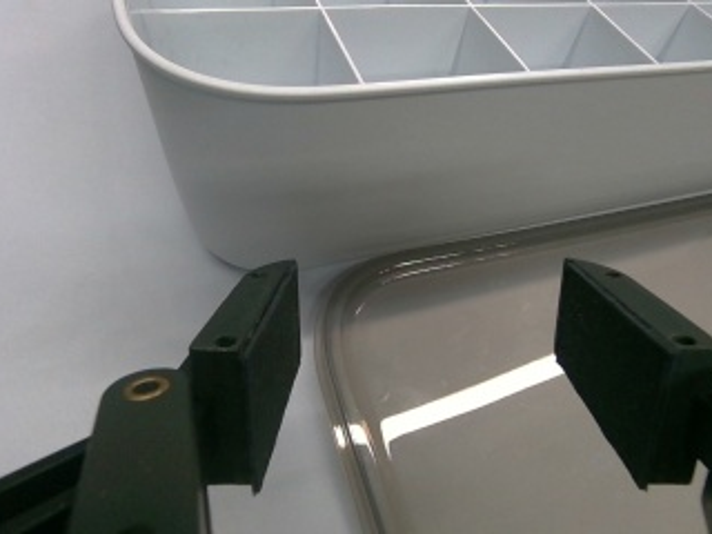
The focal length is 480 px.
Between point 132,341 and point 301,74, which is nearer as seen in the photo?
point 132,341

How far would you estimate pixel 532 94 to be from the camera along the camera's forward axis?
127 millimetres

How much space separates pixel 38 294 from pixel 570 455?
0.565ft

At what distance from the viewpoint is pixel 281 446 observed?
13.6 centimetres

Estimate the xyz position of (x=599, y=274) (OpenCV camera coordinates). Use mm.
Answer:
(46, 1, 89)

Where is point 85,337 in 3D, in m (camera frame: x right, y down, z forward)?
(-0.081, 0.021, 0.149)

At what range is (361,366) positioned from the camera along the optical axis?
0.153 m

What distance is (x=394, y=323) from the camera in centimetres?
16.4

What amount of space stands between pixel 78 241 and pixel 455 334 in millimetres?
133

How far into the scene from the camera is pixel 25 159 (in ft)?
0.621

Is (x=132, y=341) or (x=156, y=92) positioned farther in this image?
(x=132, y=341)

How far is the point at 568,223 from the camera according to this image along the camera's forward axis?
19.9cm

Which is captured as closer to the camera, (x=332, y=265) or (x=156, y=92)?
(x=156, y=92)

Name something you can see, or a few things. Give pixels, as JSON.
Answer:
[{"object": "clear lid", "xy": [530, 377]}]

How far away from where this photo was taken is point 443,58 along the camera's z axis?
7.93 inches

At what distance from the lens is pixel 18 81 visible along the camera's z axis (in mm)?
216

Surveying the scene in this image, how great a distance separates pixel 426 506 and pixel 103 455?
10.0 cm

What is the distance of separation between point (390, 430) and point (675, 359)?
0.298 ft
